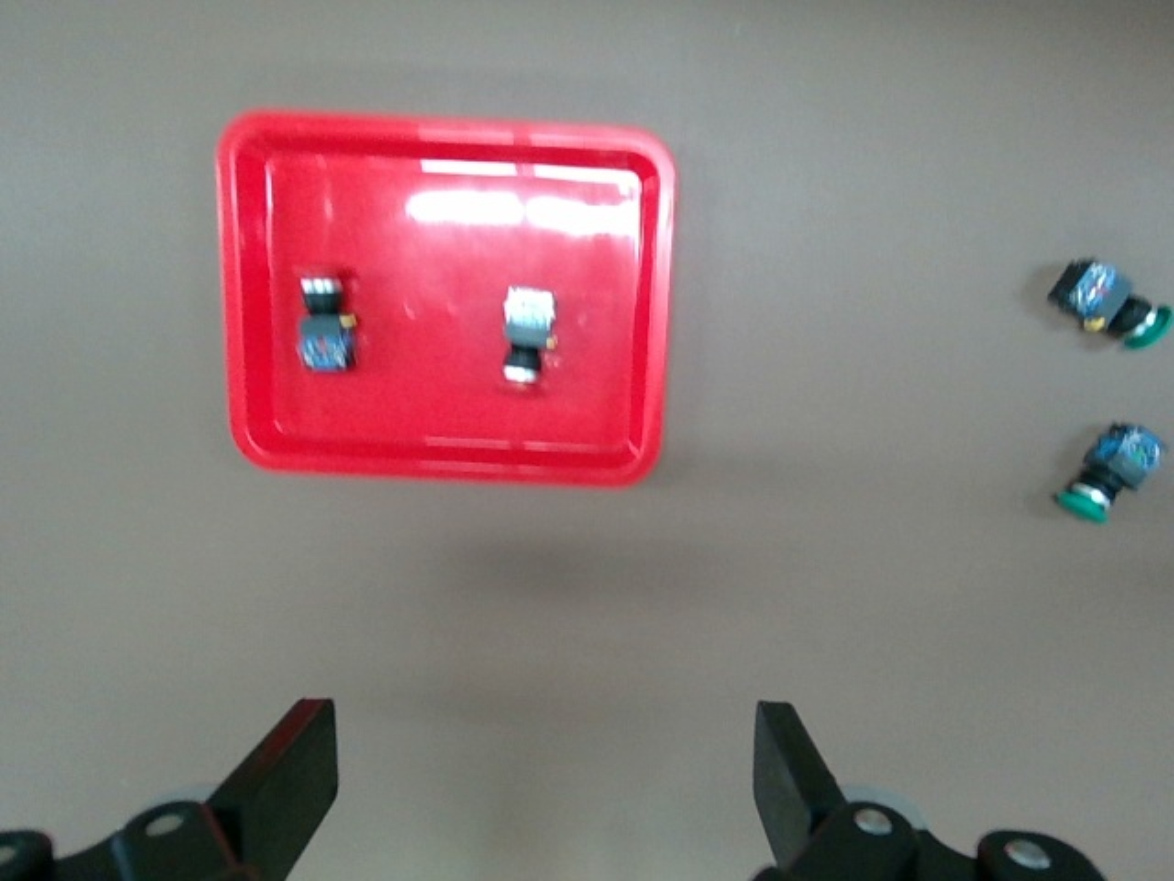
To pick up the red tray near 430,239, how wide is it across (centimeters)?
approx. 33.0 cm

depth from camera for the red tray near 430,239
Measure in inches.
approx. 21.4 in

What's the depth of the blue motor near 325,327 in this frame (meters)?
approx. 0.525 m

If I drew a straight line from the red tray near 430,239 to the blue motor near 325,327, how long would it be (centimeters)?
approx. 10.3 cm

